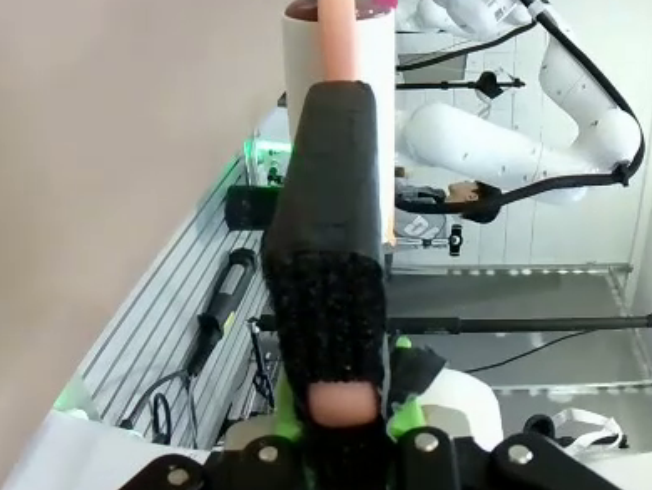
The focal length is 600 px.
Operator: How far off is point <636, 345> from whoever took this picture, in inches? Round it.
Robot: Approximately 149 inches.
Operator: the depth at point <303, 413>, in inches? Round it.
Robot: I'd estimate 5 inches.
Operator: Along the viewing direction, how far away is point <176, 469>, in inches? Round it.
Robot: 4 inches from the camera.
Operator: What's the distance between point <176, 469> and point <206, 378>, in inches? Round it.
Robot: That's roughly 33 inches.
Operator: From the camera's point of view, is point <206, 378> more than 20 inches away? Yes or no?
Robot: Yes.
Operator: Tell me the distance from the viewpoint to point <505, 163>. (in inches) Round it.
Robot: Point <505, 163> sits about 41 inches away.
